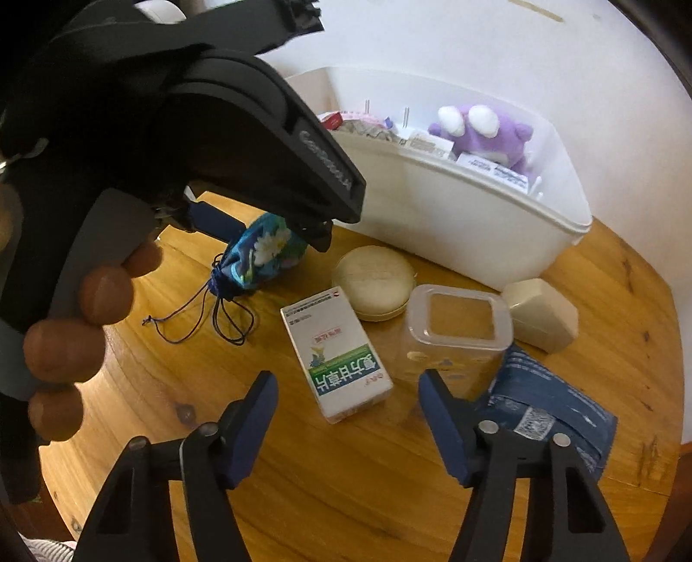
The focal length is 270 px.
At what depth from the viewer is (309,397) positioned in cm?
14.4

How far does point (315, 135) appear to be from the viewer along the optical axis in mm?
81

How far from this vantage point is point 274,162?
0.08 metres

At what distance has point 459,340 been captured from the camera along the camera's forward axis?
105 millimetres

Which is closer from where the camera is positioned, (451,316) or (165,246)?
(451,316)

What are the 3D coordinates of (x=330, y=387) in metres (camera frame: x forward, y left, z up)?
(0.122, 0.007, -0.041)

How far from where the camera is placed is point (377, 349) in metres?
0.16

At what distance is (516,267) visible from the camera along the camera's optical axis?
0.484 feet

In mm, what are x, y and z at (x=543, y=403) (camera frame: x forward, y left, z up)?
(107, -108, -56)

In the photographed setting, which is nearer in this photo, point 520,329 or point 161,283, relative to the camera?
point 520,329

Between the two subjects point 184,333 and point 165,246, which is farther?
point 165,246

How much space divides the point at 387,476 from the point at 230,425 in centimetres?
9.3

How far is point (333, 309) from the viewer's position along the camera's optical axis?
0.477 feet

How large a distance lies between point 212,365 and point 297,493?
95 millimetres

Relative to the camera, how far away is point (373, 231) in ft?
0.63

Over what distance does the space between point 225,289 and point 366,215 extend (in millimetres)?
110

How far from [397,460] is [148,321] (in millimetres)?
205

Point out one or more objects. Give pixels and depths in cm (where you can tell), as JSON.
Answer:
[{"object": "clear plastic container", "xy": [459, 329]}, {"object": "beige box", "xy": [543, 320], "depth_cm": 13.2}, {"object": "round cream case", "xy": [374, 283], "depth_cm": 16.5}, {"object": "blue packet", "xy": [549, 415], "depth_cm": 10.2}]
